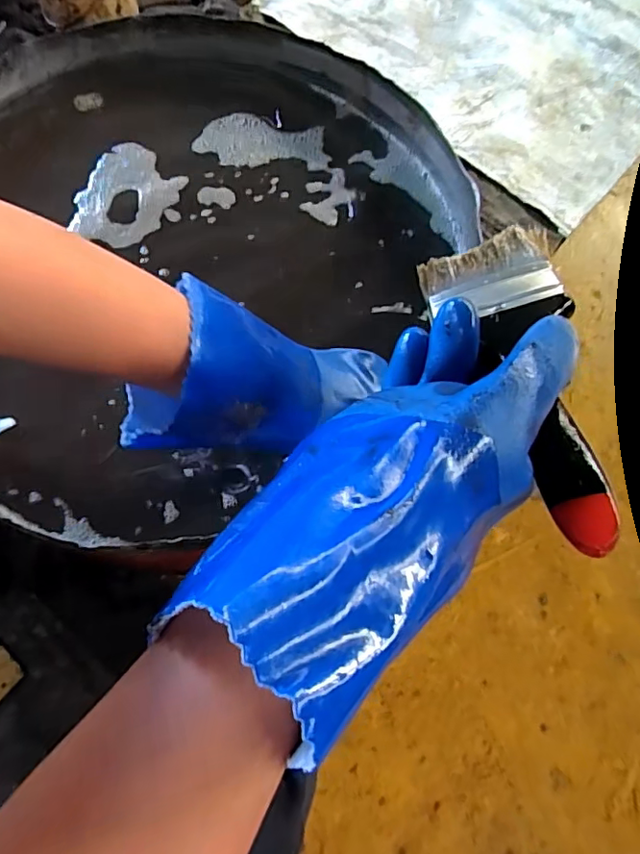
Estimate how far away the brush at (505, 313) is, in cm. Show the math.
Opposite edges: (476, 246), (606, 556)
Actual size parallel to the image plane ≈ 16.9 cm
Apparent size = √((606 - 476)² + (556 - 246)²) = 336 px
Focal length ≈ 540 px
Distance from the camera = focal length · actual size / apparent size = 540 · 16.9 / 336 = 27.2 cm
